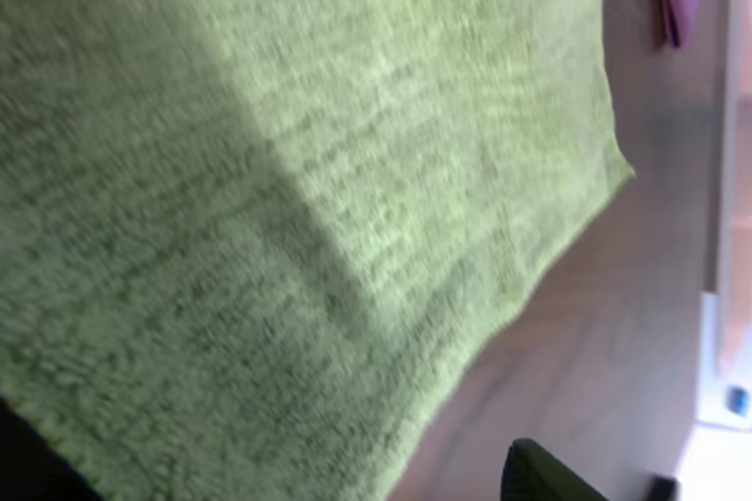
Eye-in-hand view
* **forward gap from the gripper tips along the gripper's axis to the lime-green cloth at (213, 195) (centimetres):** 2.2
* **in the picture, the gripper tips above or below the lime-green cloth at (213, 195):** below
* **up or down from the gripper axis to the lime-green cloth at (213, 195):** up
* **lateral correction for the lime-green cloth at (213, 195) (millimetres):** left by 25
